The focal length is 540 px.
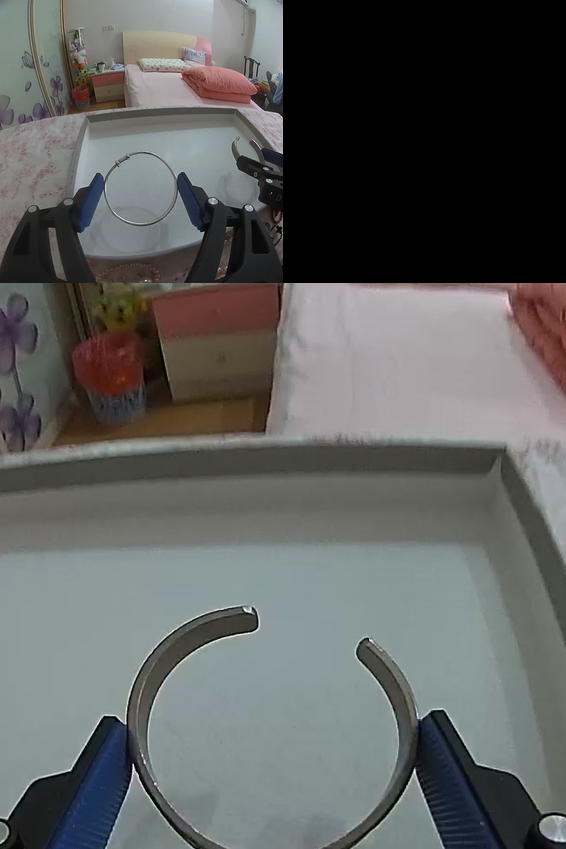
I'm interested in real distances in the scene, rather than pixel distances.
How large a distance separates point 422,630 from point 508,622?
1.34 inches

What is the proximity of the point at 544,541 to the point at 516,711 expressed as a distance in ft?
0.20

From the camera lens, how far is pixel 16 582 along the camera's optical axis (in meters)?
0.23

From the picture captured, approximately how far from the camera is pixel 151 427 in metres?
1.88

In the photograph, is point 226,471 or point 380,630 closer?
point 380,630

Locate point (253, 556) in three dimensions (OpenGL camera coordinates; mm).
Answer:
(-12, 4, -224)

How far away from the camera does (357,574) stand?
212mm

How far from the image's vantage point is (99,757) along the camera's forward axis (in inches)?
3.88

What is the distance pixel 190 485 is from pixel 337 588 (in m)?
0.08

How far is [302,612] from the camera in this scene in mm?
201

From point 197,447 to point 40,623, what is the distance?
10.1 centimetres

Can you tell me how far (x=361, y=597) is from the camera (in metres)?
0.20

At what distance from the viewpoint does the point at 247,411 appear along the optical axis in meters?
1.89

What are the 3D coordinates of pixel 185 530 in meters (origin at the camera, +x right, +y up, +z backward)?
(-0.043, 0.016, -0.238)

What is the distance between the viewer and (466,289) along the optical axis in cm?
141.9

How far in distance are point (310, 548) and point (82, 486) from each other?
4.38 inches

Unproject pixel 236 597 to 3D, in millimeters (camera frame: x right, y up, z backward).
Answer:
(-18, -12, -209)

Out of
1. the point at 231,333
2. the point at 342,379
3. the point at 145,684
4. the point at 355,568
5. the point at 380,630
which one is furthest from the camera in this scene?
the point at 231,333

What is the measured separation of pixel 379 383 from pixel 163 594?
917mm

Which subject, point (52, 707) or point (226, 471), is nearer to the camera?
point (52, 707)

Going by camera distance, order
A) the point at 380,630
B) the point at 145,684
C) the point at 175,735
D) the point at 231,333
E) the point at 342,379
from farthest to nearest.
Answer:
the point at 231,333 > the point at 342,379 > the point at 380,630 > the point at 175,735 > the point at 145,684

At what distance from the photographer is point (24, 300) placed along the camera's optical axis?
163.1 centimetres
